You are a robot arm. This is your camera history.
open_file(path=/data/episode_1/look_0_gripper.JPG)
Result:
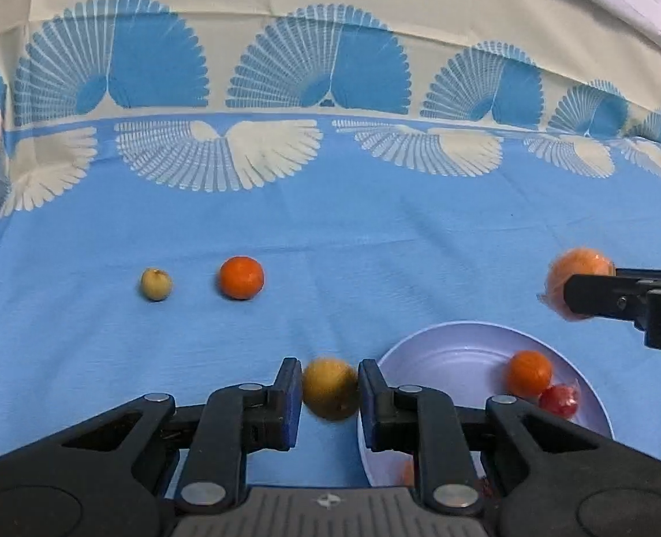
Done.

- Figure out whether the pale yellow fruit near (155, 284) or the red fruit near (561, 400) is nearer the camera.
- The red fruit.
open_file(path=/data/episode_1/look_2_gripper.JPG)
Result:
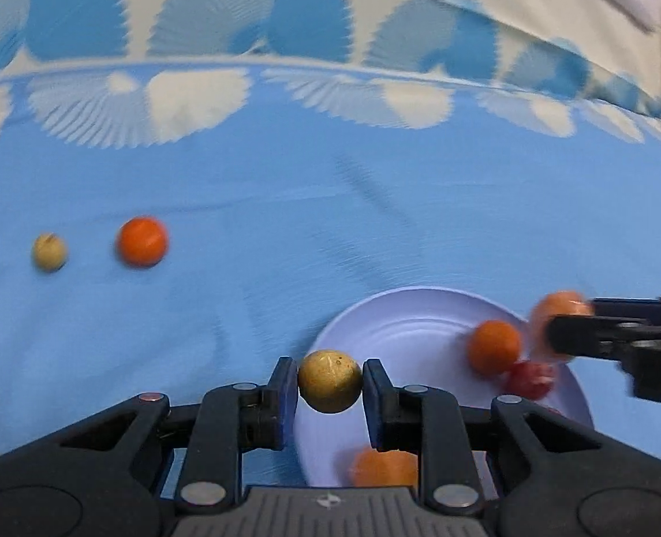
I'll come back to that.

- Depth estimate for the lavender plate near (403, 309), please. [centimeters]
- 28.8 cm.
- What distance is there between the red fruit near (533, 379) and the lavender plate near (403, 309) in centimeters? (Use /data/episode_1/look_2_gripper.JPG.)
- 10.1 cm.
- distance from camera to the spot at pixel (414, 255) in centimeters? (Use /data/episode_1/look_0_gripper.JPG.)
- 42.4 cm.
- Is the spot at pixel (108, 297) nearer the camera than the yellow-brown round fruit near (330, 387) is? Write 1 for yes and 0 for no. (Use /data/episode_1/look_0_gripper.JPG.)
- 0
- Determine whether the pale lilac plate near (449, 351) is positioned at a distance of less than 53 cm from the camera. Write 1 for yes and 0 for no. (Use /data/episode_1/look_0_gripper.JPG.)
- 1
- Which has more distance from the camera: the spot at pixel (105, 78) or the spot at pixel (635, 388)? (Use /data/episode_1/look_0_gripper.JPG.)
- The spot at pixel (105, 78).
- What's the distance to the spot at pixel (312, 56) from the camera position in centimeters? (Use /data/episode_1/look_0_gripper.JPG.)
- 54.1 cm.
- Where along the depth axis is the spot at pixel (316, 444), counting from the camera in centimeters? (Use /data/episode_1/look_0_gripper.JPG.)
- 27.0 cm.
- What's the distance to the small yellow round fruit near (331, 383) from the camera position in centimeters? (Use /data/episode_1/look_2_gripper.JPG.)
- 13.7 cm.
